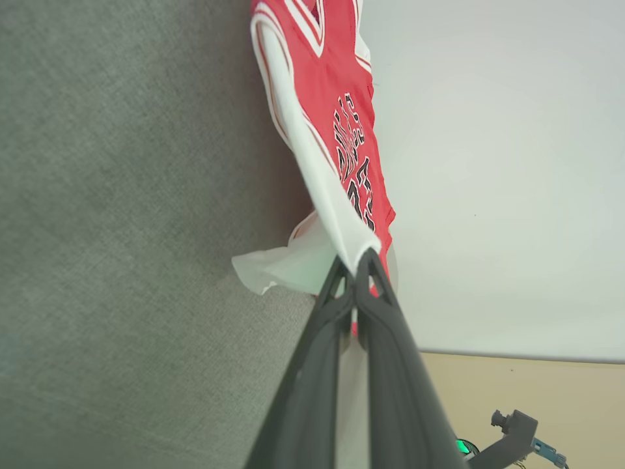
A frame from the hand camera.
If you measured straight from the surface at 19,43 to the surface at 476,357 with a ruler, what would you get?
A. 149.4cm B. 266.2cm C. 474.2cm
A. 149.4cm
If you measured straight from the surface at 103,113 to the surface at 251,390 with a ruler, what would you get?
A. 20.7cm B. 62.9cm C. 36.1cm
A. 20.7cm
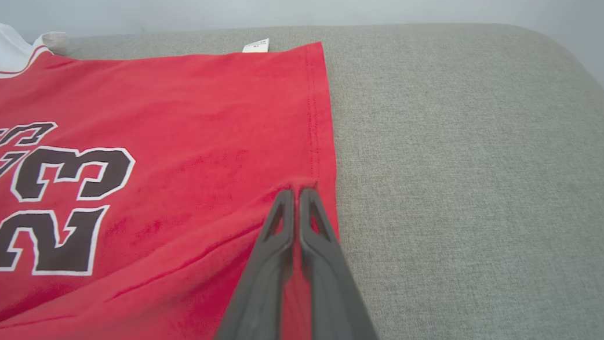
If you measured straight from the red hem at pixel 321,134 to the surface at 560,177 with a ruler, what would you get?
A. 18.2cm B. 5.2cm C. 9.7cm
A. 18.2cm
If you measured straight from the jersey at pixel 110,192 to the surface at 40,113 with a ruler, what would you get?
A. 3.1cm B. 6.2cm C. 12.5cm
C. 12.5cm
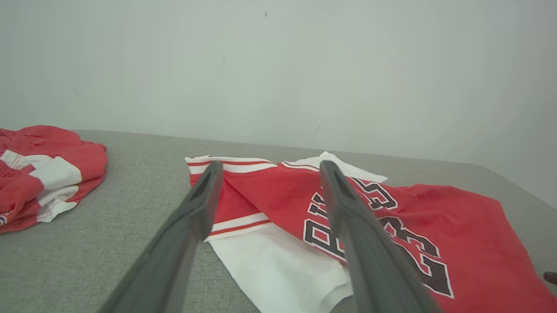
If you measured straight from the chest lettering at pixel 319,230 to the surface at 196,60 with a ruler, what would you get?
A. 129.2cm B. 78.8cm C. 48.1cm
C. 48.1cm
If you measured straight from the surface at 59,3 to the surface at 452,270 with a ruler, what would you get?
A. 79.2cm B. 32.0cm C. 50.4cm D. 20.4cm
A. 79.2cm
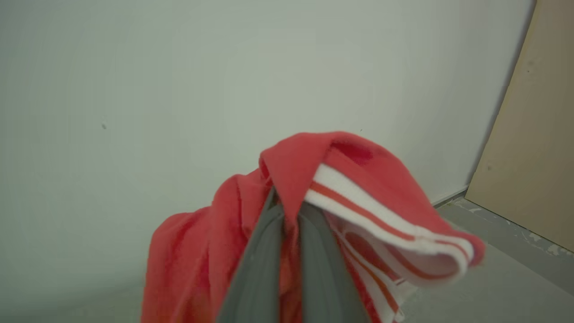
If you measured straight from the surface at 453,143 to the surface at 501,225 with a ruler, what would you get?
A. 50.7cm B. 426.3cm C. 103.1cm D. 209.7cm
A. 50.7cm
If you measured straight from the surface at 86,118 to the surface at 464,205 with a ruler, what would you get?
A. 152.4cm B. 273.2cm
A. 152.4cm
